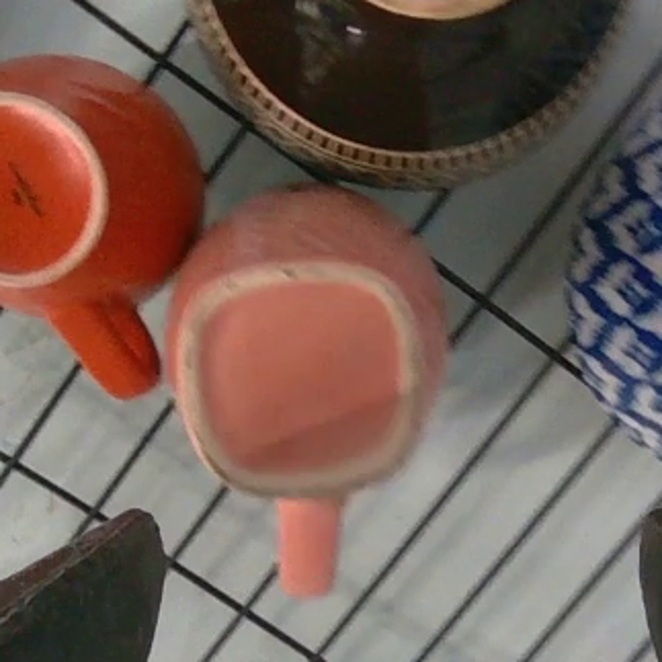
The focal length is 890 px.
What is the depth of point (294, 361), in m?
0.156
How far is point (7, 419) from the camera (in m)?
0.263
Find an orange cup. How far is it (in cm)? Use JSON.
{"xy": [58, 181], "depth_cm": 17.8}
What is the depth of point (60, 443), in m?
0.262
